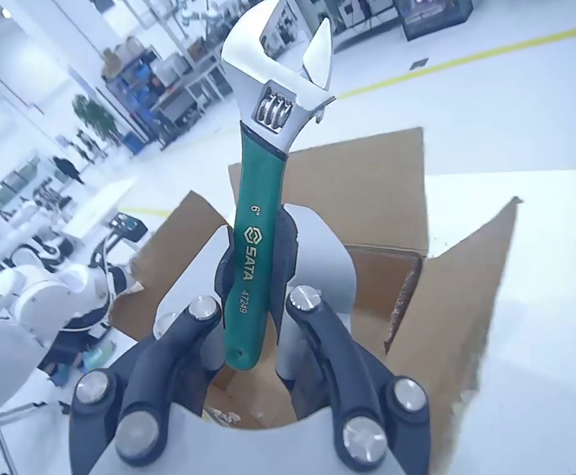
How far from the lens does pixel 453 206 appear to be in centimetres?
52.3

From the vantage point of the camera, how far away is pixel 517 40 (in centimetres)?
179.3

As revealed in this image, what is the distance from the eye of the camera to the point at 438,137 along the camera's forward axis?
5.378 feet

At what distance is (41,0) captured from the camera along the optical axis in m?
4.404

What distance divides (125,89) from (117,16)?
151.9 cm

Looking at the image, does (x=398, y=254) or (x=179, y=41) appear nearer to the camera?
(x=398, y=254)

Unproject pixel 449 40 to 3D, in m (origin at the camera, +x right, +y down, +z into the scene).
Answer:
(1.190, -1.452, 2.243)

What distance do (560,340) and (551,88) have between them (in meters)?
1.655

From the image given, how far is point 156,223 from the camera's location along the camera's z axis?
3.059 metres

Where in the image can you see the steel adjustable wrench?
(258,187)

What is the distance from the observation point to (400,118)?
6.338ft

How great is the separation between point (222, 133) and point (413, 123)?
272.7cm

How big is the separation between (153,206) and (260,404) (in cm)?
350.6

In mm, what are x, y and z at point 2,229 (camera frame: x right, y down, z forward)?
(-1627, -42, 1515)

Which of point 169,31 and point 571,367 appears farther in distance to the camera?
point 169,31

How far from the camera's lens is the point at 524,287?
0.388 m

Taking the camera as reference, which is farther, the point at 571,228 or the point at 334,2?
the point at 334,2

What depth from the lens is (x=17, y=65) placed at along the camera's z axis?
17.695 feet
